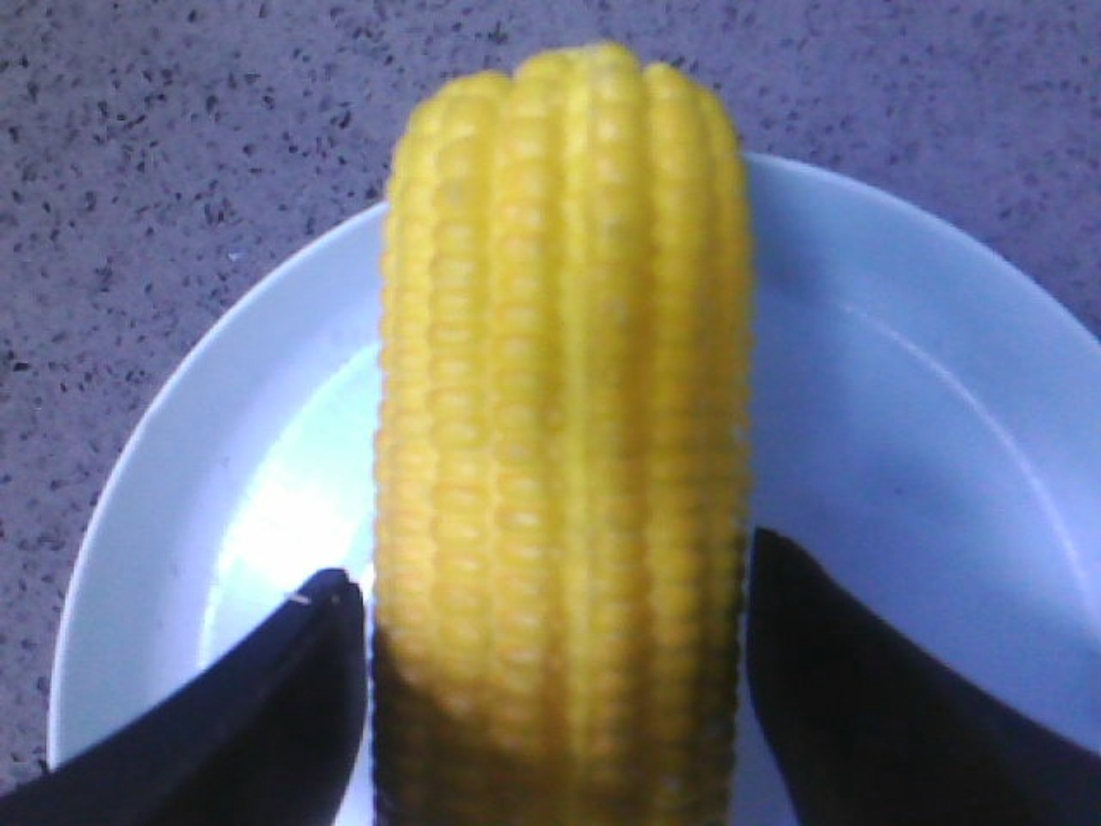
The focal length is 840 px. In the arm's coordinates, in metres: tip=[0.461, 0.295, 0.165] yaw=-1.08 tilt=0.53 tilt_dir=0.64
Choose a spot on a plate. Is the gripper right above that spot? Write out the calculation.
Plate: at (926, 391)
Going straight down, the gripper lands at: (566, 625)
Gap right in the image ≈ 0.060 m
Gap up in the image ≈ 0.036 m
Image right, in the arm's axes = (cos(yaw), sin(yaw)) = (cos(-1.08), sin(-1.08)) = (0.471, -0.882)
Image up, in the arm's axes = (-sin(yaw), cos(yaw)) = (0.882, 0.471)
Move = gap right * image right + gap up * image up = 0.060 * (0.471, -0.882) + 0.036 * (0.882, 0.471) = (0.060, -0.036) m
Goal = tip + move = (0.461, 0.295) + (0.060, -0.036) = (0.521, 0.259) m
Length of the move = sqrt(0.060^2 + (-0.036)^2) = 0.070 m
Lined up (within 0.02 m)? 0.070 >= 0.02, so no
